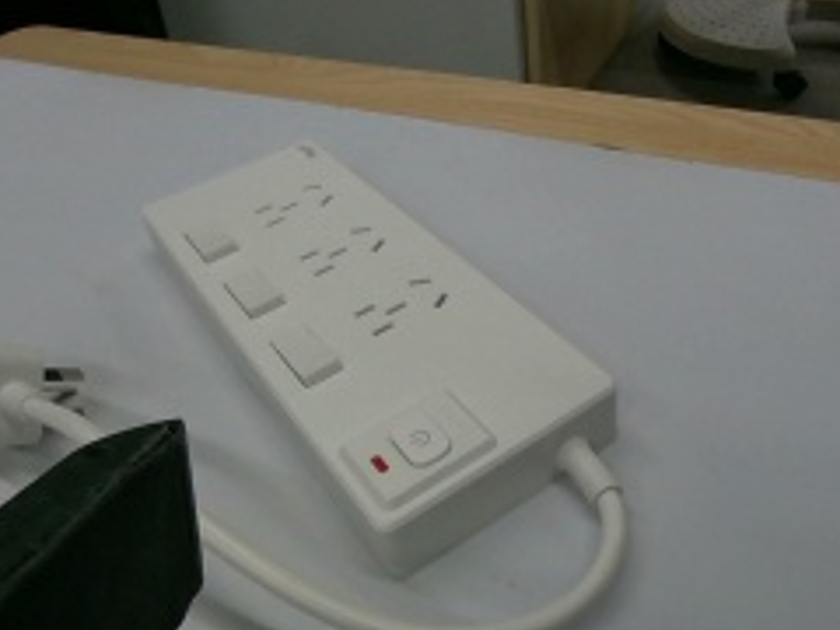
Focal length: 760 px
What's the grasp width for the power strip near column 376, row 348 in millimetres? Answer in JSON. -> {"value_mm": 85}
Need depth of the power strip near column 376, row 348 from the camera. (in millimetres) Answer in JSON. -> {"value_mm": 251}
